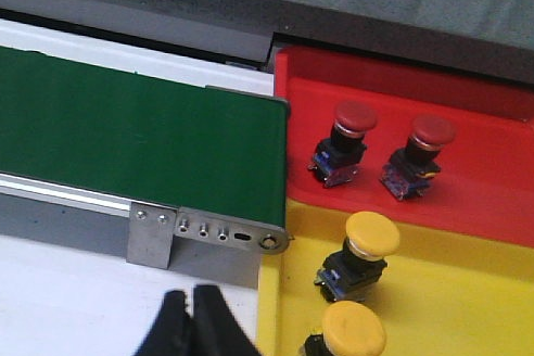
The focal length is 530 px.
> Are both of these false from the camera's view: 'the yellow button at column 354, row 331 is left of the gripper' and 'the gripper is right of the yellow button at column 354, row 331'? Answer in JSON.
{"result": "yes"}
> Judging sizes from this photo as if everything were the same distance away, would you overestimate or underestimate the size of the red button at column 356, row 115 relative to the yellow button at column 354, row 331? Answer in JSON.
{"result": "underestimate"}
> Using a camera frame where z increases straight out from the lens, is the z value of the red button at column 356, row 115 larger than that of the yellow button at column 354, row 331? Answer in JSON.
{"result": "yes"}
